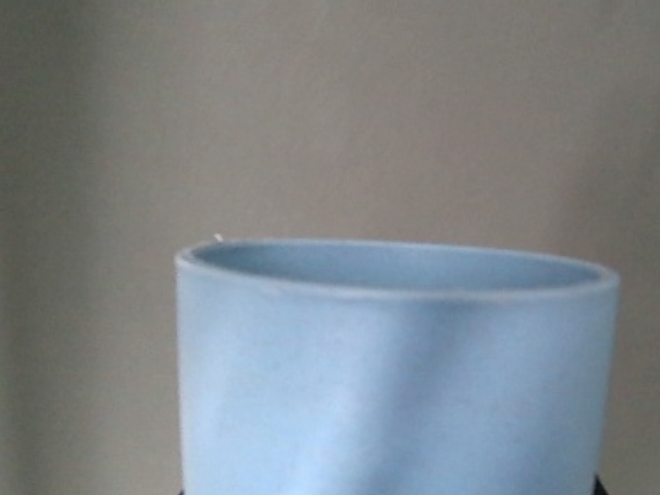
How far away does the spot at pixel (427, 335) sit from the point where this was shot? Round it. Roughly 3 in from the viewpoint.
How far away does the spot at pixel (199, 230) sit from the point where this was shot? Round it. Roughly 25 in from the viewpoint.
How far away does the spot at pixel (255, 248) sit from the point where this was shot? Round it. Roughly 7 in from the viewpoint.
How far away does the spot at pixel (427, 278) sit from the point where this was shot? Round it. Roughly 7 in from the viewpoint.
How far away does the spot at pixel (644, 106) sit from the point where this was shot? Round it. Roughly 19 in from the viewpoint.
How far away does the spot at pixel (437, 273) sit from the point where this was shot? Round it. Roughly 7 in from the viewpoint.
